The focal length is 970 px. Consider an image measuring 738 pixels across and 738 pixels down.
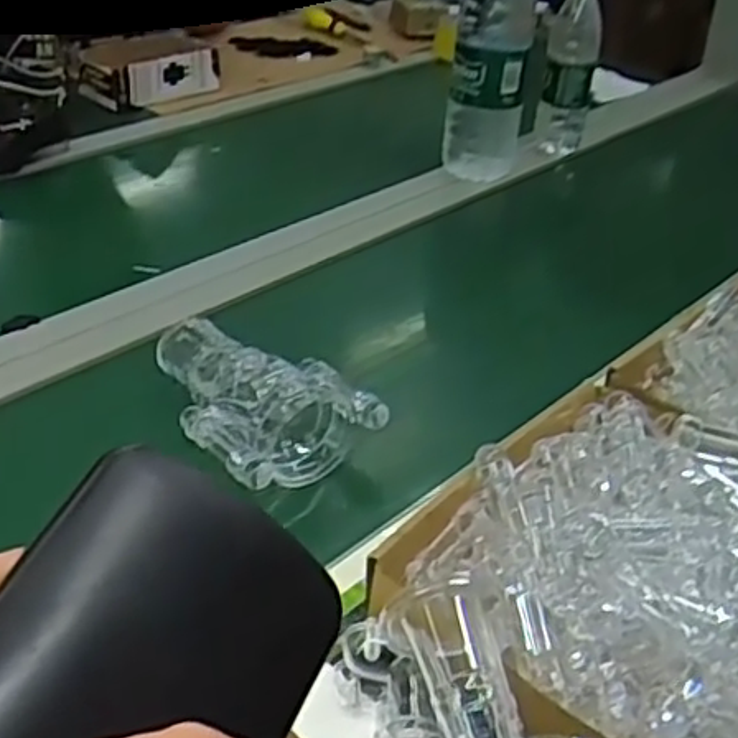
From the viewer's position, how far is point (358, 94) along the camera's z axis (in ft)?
5.506

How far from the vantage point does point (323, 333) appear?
3.817 feet

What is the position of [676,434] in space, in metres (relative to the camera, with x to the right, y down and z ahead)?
(0.219, 0.046, 0.692)

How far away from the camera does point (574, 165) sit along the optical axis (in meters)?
1.331

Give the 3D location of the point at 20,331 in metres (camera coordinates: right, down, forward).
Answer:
(-0.304, -0.032, 0.842)

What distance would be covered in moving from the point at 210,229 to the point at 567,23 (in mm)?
750

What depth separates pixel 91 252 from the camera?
5.495 ft

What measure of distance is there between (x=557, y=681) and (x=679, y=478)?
0.166 meters

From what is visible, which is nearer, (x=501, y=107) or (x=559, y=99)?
(x=501, y=107)

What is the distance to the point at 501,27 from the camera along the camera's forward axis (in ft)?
3.730

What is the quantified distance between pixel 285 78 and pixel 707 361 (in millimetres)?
982

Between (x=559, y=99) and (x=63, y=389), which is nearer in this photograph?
(x=63, y=389)

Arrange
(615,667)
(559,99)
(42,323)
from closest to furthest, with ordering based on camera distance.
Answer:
(615,667) → (42,323) → (559,99)

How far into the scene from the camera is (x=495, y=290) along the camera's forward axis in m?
1.105

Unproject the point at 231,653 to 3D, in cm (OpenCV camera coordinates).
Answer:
(-2.3, 4.8, 16.5)

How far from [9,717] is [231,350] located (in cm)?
61.6

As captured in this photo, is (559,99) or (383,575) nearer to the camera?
(383,575)

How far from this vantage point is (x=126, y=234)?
1713 mm

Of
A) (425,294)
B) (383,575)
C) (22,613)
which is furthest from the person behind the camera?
(425,294)

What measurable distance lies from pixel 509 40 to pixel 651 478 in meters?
0.693

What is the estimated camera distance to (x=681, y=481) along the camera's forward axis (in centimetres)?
61.5

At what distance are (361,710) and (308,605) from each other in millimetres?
387

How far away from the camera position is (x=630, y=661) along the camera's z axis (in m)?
0.529
